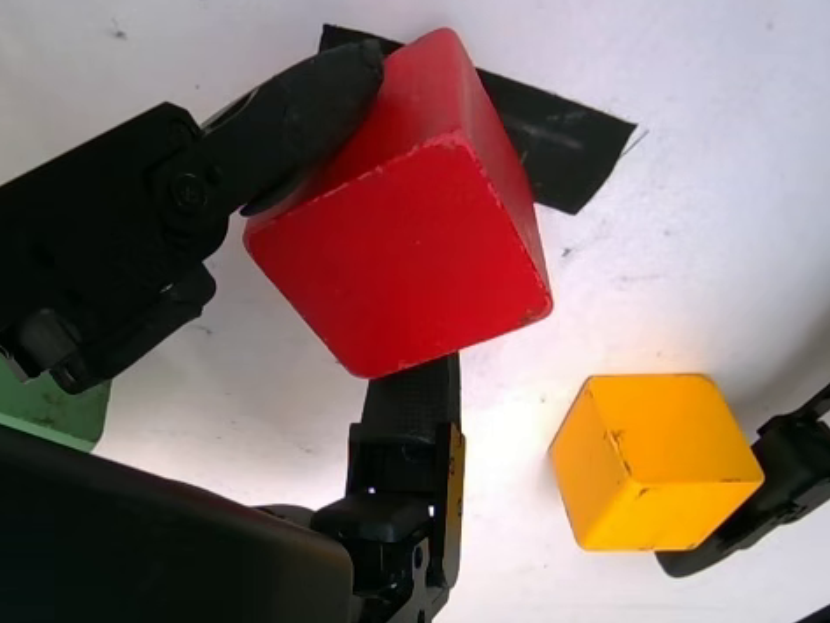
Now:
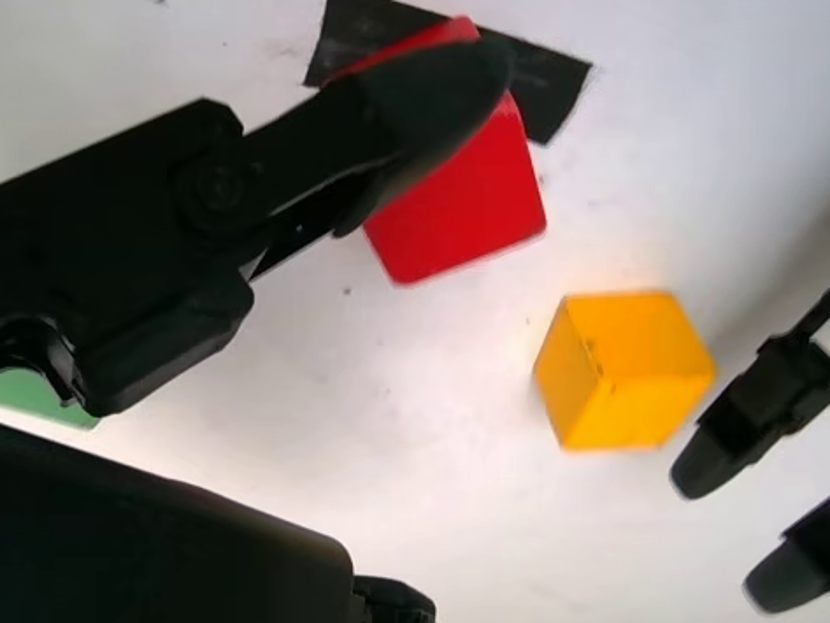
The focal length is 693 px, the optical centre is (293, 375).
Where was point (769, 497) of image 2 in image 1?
[800, 584]
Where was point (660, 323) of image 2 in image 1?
[696, 414]
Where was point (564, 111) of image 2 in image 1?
[599, 177]
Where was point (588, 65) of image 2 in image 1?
[632, 126]
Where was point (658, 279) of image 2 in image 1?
[695, 361]
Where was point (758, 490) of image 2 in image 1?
[789, 577]
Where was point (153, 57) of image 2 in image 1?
[112, 98]
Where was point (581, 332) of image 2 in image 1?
[607, 419]
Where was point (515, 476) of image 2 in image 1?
[521, 554]
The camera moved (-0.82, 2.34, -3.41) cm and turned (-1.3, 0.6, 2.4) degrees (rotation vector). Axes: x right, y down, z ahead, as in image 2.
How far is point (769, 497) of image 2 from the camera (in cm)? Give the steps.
In image 1: (800, 584)
Lens distortion: small
With the camera's turn undone = (800, 584) rotated by (1.3, -0.6, -2.4) degrees = (794, 545)
Parallax in y = 545 − 497 = 48 px
Pixels from centre = 545 − 375 = 170 px
Depth = (focal length × move down − pixels from centre × move ahead) ÷ parallax = (693 × 2.34 − 170 × (-3.41)) ÷ 48 = (1621.62 − (-579.7)) ÷ 48 = 2201.32 ÷ 48 = 45.9 cm
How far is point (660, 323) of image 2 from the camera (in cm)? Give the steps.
In image 1: (696, 414)
Lens distortion: small
With the camera's turn undone = (696, 414) rotated by (1.3, -0.6, -2.4) degrees = (687, 381)
Parallax in y = 381 − 323 = 58 px
Pixels from centre = 381 − 375 = 6 px
Depth = (focal length × move down − pixels from centre × move ahead) ÷ parallax = (693 × 2.34 − 6 × (-3.41)) ÷ 58 = (1621.62 − (-20.46)) ÷ 58 = 1642.08 ÷ 58 = 28.3 cm
